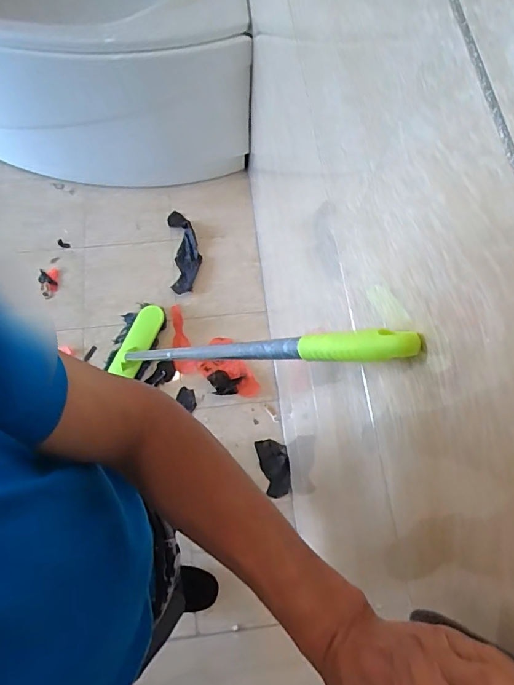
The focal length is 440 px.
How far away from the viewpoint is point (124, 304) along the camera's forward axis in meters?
1.272

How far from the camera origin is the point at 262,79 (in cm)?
109.2

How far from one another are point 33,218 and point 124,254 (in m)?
0.251

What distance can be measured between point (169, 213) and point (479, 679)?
4.245 feet

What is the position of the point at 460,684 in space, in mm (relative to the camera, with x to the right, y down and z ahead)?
(107, 179, 231)

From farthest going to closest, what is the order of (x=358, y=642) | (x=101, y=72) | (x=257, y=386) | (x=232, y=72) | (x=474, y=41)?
1. (x=257, y=386)
2. (x=232, y=72)
3. (x=101, y=72)
4. (x=358, y=642)
5. (x=474, y=41)

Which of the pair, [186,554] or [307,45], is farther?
[186,554]

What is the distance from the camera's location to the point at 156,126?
1.082 metres

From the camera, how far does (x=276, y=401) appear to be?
128.0cm

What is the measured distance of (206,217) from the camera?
137.7 centimetres

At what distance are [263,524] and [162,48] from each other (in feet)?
2.996

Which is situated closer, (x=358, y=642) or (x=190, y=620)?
(x=358, y=642)

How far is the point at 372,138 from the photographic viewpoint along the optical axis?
40.6cm

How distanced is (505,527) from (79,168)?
124.7 centimetres

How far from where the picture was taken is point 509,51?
21.3 cm

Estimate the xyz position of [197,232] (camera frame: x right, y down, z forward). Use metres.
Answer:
(-0.186, -0.342, 1.360)

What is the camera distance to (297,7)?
865 mm

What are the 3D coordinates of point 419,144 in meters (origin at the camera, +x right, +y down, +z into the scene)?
(0.113, -0.138, 0.306)

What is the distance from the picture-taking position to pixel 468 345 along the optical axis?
0.905ft

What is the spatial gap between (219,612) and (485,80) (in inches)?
48.27

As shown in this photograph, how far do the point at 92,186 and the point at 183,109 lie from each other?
36.3 centimetres

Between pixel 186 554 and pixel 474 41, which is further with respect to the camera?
pixel 186 554

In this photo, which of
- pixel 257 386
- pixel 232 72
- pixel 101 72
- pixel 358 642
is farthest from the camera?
pixel 257 386
